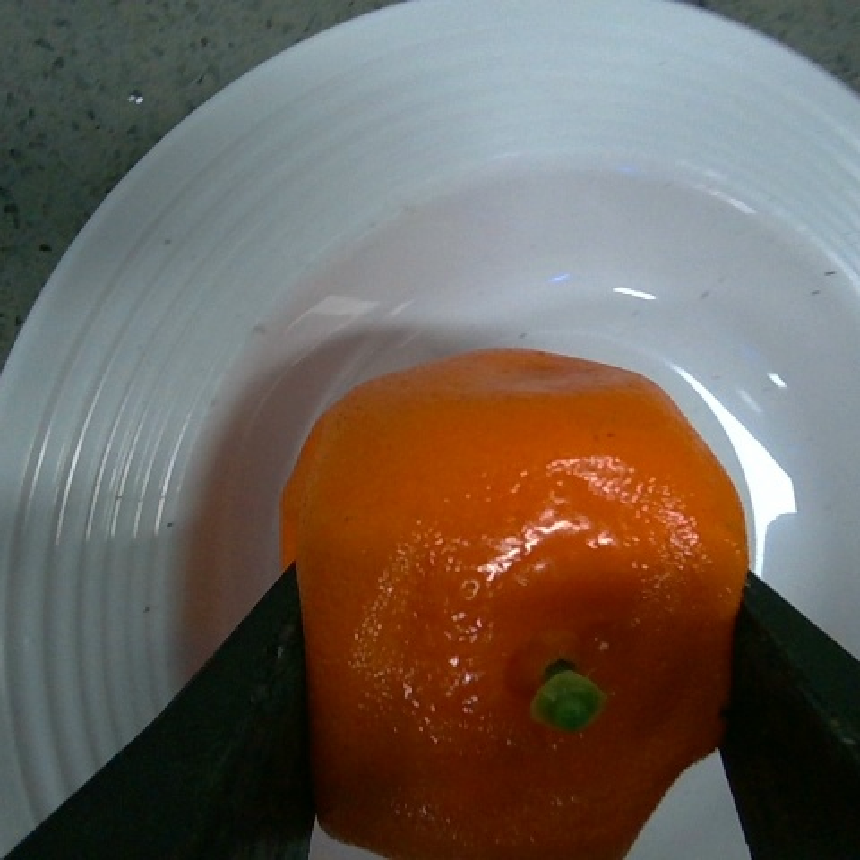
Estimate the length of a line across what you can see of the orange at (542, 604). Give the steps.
Real size ~ 5.1 cm
Edges: (303, 604), (737, 604)
Size in the image = 737 - 303 = 434 px
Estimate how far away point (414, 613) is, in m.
0.075
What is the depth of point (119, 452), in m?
0.113
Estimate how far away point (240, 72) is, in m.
0.152
